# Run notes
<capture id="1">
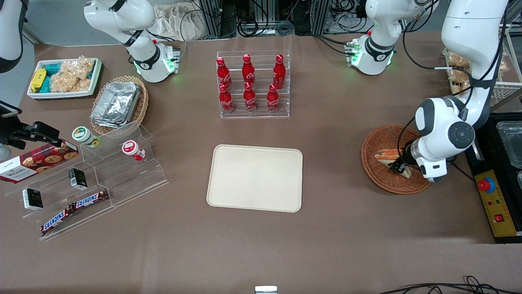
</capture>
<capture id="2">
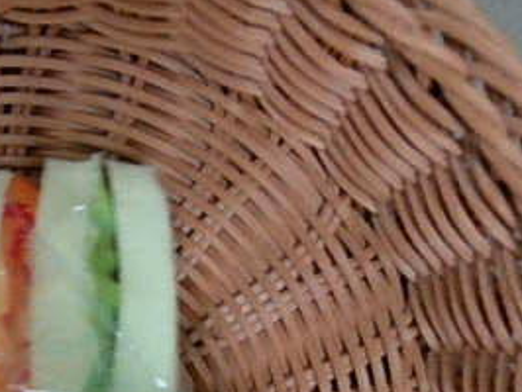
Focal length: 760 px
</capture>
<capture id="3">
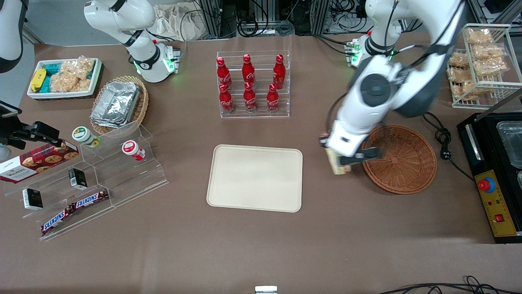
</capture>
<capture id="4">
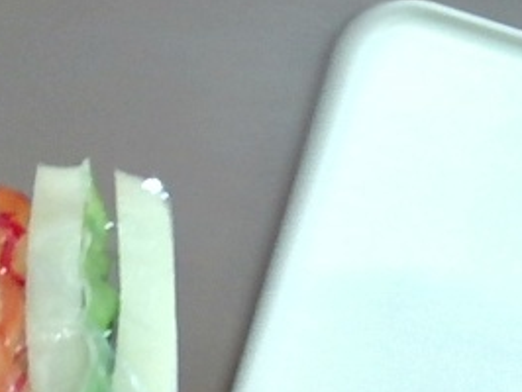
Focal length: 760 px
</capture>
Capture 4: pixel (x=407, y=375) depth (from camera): 15in
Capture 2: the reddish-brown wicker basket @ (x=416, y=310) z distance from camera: 7in
